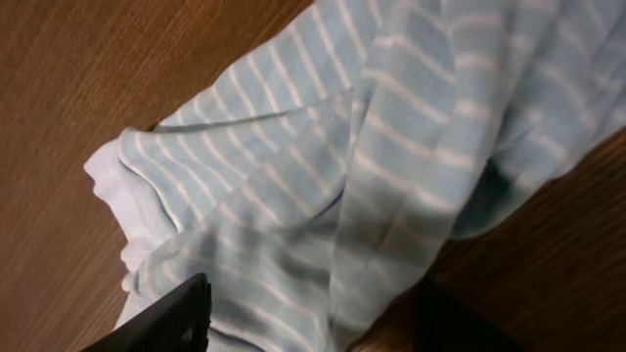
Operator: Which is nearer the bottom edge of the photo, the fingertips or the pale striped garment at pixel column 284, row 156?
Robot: the fingertips
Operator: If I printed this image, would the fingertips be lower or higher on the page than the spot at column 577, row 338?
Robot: higher
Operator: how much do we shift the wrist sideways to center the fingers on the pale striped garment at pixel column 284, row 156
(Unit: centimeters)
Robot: left: 1.0 cm
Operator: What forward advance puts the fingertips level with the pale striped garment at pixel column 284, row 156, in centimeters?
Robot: 3.3 cm
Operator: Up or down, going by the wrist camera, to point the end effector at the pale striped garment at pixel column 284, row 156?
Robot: up
